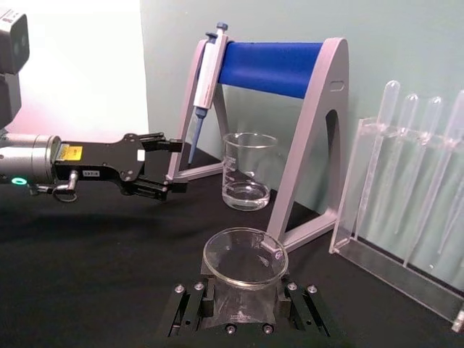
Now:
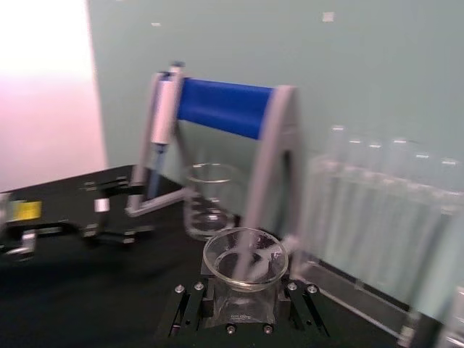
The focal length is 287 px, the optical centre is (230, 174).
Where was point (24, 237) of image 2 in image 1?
[69, 177]
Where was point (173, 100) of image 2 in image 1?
[216, 63]
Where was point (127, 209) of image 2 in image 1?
[165, 176]
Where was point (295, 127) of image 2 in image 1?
[343, 86]
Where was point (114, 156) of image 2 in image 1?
hidden
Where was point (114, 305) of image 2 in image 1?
[148, 257]
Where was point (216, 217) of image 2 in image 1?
[252, 189]
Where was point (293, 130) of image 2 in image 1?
[341, 89]
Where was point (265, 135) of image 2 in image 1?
[310, 91]
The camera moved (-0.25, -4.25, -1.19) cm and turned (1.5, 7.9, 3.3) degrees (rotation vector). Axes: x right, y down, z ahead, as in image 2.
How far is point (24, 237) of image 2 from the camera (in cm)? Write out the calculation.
Same point in image 1: (69, 177)
Lens distortion: small
With the camera's turn undone = (69, 177) rotated by (-1.5, -7.9, -3.3) degrees = (13, 197)
Disparity in y = 197 - 237 = -40 px
Pixels from centre = 197 - 174 = 23 px
Depth = (focal length · move down - pixels from centre · move ahead) / disparity = (287 · (-4.25) - 23 · (-1.19)) / (-40) = (-1219.75 - (-27.37)) / (-40) = -1192.38 / (-40) = 29.8 cm
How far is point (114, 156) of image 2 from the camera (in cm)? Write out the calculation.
Same point in image 1: hidden, so can't triangulate
Depth by eye ≈ 102.0 cm
